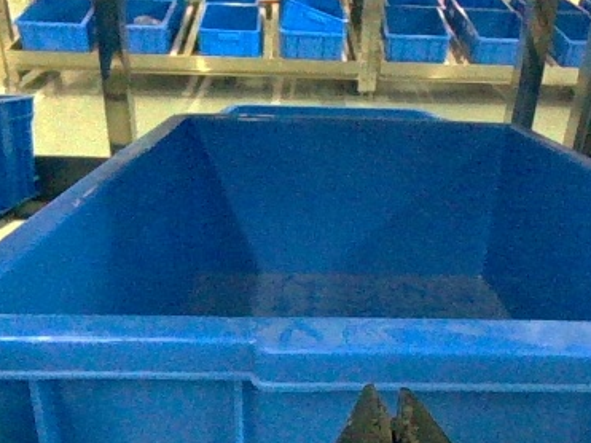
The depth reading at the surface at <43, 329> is 20.1 cm.
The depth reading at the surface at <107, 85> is 100.2 cm.
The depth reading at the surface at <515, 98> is 102.0 cm.
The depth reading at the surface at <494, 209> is 66.7 cm.
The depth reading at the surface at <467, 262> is 68.6 cm.
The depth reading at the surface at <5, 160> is 97.7 cm.
